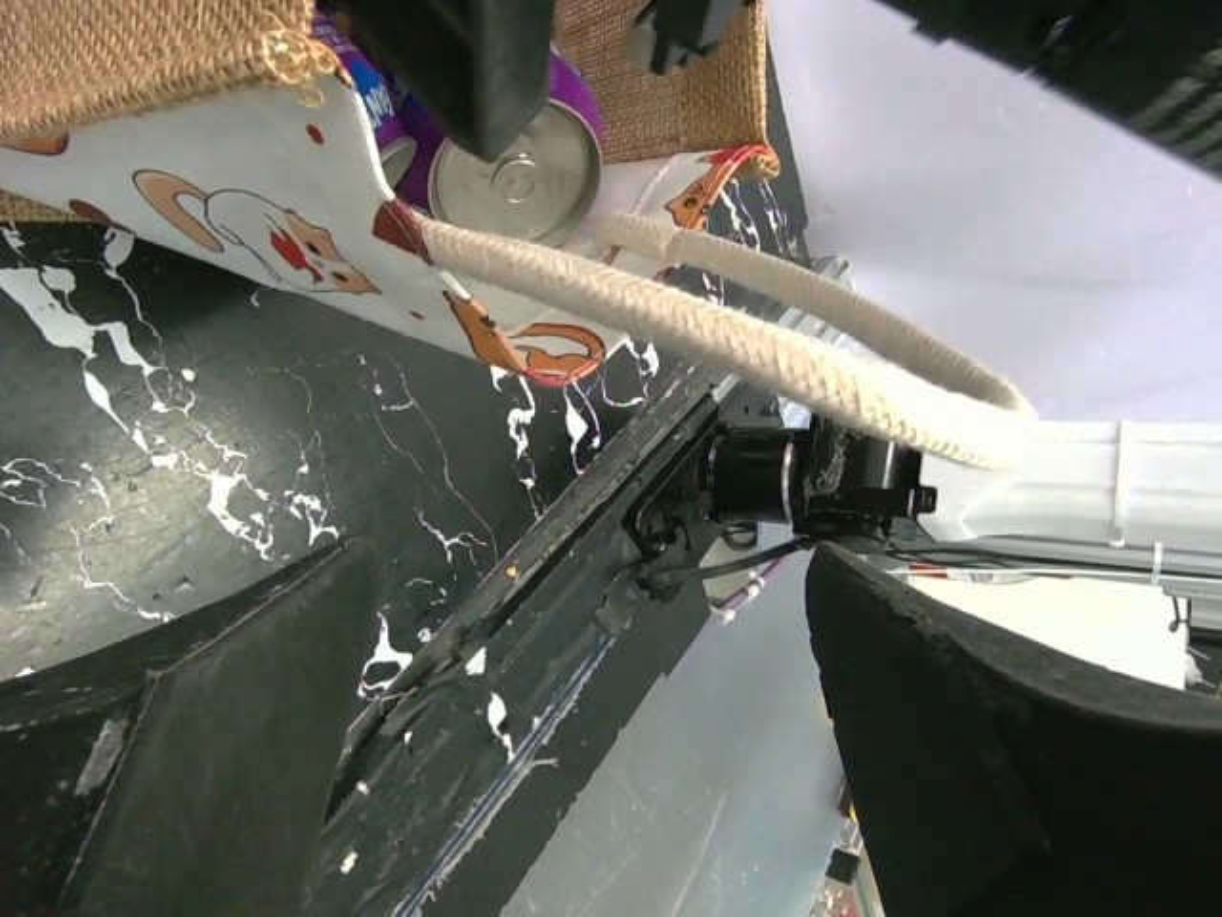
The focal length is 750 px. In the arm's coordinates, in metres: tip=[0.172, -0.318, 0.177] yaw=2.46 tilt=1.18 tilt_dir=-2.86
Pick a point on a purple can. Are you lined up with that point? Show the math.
Purple can: pixel (396, 148)
Where the gripper would land, going straight down: (200, 517)
Gap right in the image ≈ 0.011 m
Gap up in the image ≈ 0.104 m
Image right, in the arm's axes = (cos(yaw), sin(yaw)) = (cos(2.46), sin(2.46)) = (-0.777, 0.630)
Image up, in the arm's axes = (-sin(yaw), cos(yaw)) = (-0.630, -0.777)
Move = gap right * image right + gap up * image up = 0.011 * (-0.777, 0.630) + 0.104 * (-0.630, -0.777) = (-0.074, -0.074) m
New position = tip + move = (0.172, -0.318) + (-0.074, -0.074) = (0.098, -0.392) m
Length of the move = sqrt((-0.074)^2 + (-0.074)^2) = 0.105 m
Lined up (within 0.02 m)? 0.105 >= 0.02, so no
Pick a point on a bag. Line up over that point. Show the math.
Bag: pixel (193, 125)
Where the gripper would land, going straight down: (200, 517)
Gap right in the image ≈ -0.051 m
Gap up in the image ≈ 0.084 m
Image right, in the arm's axes = (cos(yaw), sin(yaw)) = (cos(2.46), sin(2.46)) = (-0.777, 0.630)
Image up, in the arm's axes = (-sin(yaw), cos(yaw)) = (-0.630, -0.777)
Move = gap right * image right + gap up * image up = -0.051 * (-0.777, 0.630) + 0.084 * (-0.630, -0.777) = (-0.013, -0.097) m
New position = tip + move = (0.172, -0.318) + (-0.013, -0.097) = (0.159, -0.415) m
Length of the move = sqrt((-0.013)^2 + (-0.097)^2) = 0.098 m
Lined up before moving (within 0.02 m)? 0.098 >= 0.02, so no
